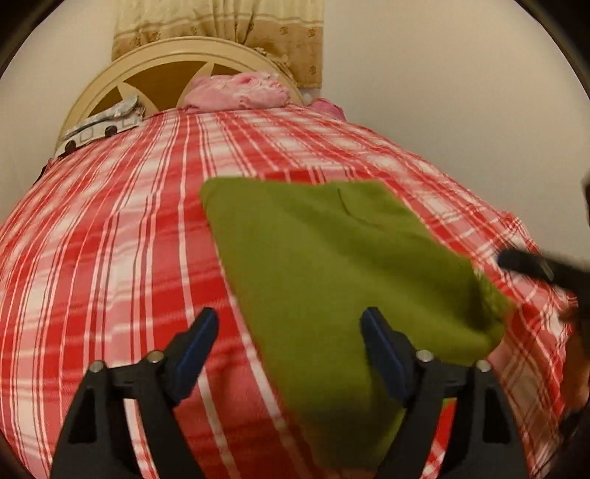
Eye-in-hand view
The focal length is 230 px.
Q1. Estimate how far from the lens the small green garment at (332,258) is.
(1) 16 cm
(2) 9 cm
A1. 1

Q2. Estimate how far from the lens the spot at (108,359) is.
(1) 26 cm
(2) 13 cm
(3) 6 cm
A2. 2

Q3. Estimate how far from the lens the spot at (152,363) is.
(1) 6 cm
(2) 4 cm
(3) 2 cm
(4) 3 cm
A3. 1

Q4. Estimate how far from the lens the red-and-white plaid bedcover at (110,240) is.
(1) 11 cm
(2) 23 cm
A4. 2

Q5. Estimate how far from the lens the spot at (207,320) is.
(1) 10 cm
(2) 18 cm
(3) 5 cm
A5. 1

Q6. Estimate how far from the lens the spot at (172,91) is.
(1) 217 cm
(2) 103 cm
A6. 2

